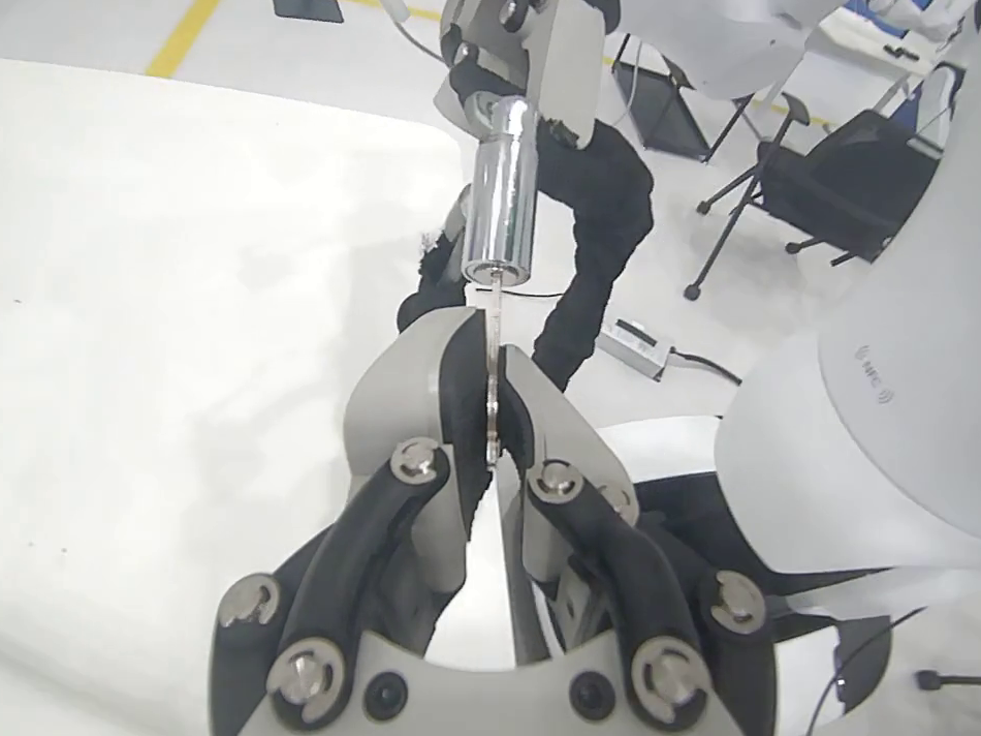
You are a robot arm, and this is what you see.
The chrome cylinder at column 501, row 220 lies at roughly 12.4 cm from the camera.
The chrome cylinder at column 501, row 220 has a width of 1.7 cm.
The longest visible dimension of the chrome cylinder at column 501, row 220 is 5.2 cm.
